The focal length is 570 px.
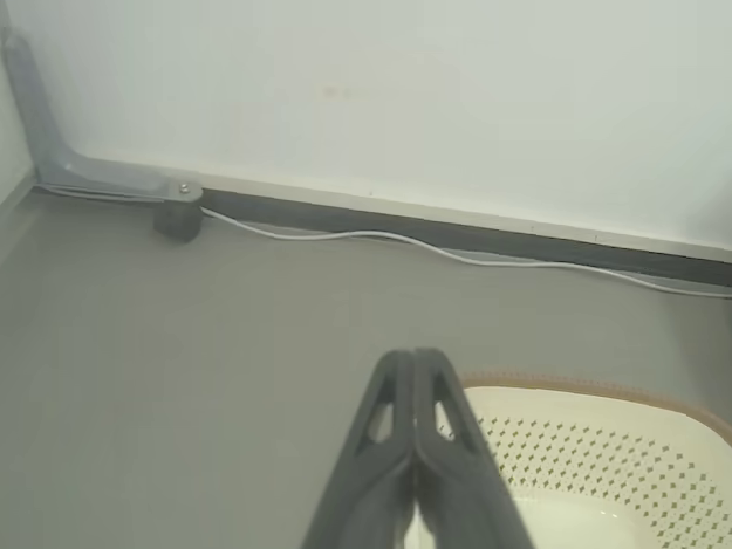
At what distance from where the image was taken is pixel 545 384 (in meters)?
0.463

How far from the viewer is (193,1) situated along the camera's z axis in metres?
0.686

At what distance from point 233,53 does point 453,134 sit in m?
0.289

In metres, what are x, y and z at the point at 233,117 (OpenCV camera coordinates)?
(-0.167, -0.203, 0.775)

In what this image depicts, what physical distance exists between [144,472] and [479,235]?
0.551 meters

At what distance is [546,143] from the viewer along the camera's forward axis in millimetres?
753

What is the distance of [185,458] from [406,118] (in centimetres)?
48.7

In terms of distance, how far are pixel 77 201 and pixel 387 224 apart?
1.465 feet

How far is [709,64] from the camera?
66.2 cm

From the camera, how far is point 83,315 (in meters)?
0.700

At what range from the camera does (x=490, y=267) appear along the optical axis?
839 millimetres

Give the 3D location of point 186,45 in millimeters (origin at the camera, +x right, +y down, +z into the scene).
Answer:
(-210, -273, 720)

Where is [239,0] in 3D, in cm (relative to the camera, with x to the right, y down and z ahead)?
(-13.9, -30.9, 68.0)

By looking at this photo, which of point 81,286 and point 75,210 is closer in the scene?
point 81,286

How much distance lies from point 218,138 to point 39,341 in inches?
13.23

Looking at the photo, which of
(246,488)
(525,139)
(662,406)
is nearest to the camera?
(662,406)

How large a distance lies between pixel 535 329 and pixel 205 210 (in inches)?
19.63

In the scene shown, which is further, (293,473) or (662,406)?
(293,473)

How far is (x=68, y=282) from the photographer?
2.424 feet

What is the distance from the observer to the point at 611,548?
0.500 metres

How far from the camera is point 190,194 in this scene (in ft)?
2.642

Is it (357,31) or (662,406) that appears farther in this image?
(357,31)

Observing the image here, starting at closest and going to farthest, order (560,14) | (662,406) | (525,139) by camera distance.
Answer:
(662,406) → (560,14) → (525,139)
